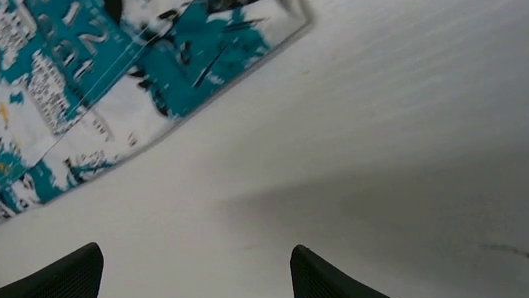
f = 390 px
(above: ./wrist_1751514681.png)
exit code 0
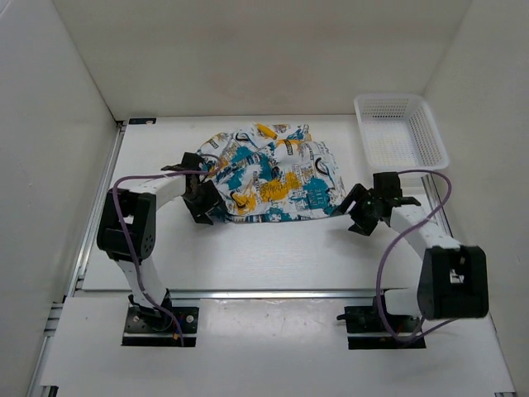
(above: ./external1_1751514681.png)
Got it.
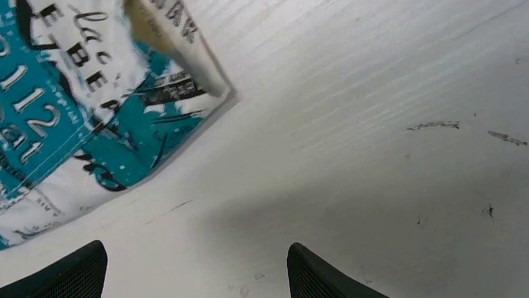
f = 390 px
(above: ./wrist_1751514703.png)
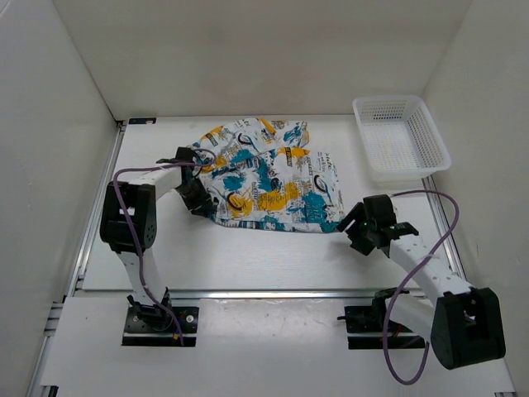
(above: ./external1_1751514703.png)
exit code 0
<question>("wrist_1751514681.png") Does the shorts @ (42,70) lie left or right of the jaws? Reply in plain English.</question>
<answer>left</answer>
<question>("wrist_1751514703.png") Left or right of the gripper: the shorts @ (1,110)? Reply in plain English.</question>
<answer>Going by the photo, left.</answer>
